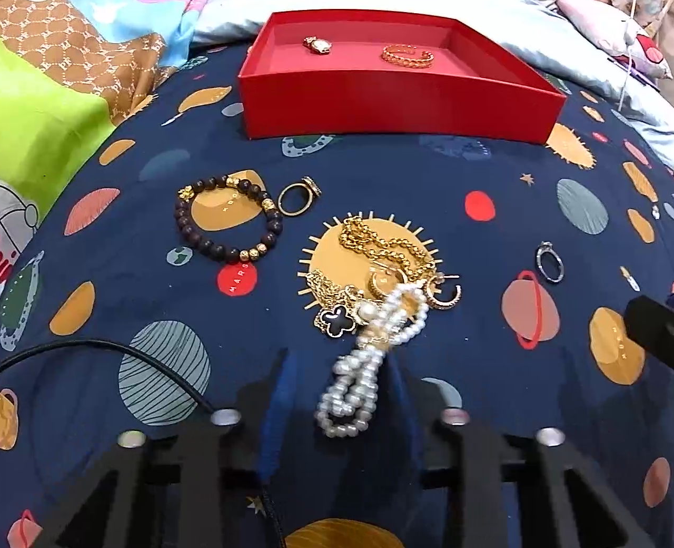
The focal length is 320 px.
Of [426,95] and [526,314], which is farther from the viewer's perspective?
[426,95]

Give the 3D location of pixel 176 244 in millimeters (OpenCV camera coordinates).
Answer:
(-84, -15, 156)

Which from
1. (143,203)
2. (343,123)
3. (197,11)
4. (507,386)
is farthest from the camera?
(197,11)

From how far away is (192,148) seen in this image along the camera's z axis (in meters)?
0.203

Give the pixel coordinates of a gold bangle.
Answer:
(407, 56)

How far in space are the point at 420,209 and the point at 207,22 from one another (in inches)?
16.37

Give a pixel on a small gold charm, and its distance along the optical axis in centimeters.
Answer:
[318, 46], 30.0 centimeters

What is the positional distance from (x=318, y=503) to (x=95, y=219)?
0.205m

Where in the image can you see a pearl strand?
(355, 393)

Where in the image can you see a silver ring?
(549, 261)

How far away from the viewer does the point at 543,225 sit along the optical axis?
167 mm

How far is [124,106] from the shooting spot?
0.830 feet

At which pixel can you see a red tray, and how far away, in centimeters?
(392, 103), 18.8 centimeters

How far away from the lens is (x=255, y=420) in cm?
7.6

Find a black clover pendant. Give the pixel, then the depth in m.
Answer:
(336, 322), 0.137 m

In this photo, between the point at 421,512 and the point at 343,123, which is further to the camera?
the point at 343,123

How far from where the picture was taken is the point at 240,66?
11.52 inches

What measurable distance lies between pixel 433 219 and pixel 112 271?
6.95 inches

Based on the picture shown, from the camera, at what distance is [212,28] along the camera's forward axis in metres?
0.319

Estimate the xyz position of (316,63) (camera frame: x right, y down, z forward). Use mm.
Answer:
(-22, -219, 286)

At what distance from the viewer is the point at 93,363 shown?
0.118 m

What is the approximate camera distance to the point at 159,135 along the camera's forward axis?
0.713 feet

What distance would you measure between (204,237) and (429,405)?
0.134m
